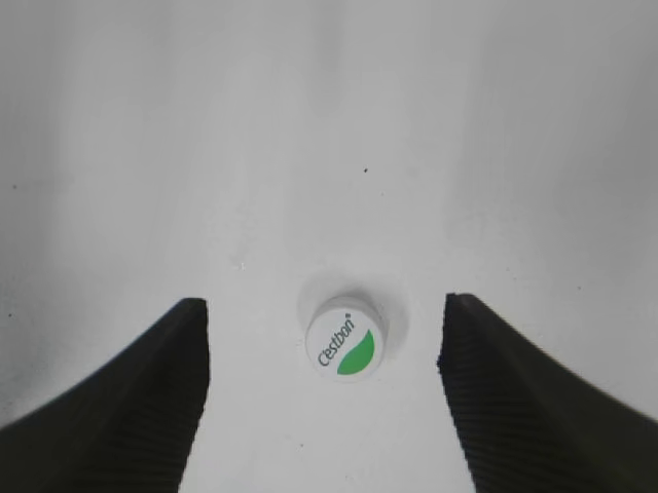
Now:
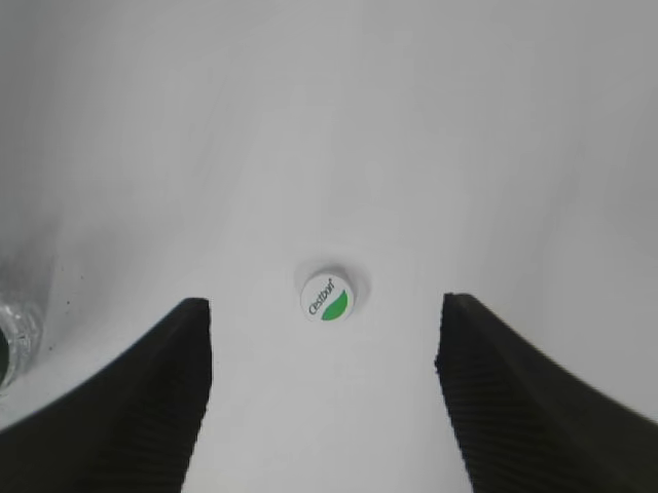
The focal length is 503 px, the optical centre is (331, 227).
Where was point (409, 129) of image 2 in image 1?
[457, 95]
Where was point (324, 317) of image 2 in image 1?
[341, 371]
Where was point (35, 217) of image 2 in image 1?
out of view
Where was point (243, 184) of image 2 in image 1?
[217, 187]
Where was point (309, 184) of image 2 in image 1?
[312, 183]
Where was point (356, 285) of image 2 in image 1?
[386, 317]
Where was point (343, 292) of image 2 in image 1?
[368, 333]
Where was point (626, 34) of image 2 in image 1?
out of view
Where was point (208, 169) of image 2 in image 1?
[167, 169]
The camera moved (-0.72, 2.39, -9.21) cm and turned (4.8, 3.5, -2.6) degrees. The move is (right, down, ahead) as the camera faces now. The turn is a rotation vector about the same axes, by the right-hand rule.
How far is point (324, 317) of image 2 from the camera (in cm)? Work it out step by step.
Match in image 1: (341, 371)
Lens distortion: small
Without the rotation = (341, 371) rotated by (-4.8, -3.5, 2.6) degrees = (302, 418)
Disparity in y = 418 - 317 = 101 px
Pixels from centre = 418 - 227 = 191 px
Depth = (focal length · move down - pixels from centre · move ahead) / disparity = (503 · 2.39 - 191 · (-9.21)) / 101 = (1202.17 - (-1759.11)) / 101 = 2961.28 / 101 = 29.3 cm
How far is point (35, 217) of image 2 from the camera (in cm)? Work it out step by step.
Match in image 1: out of view, so can't triangulate
Estimated depth ≈ 31.3 cm
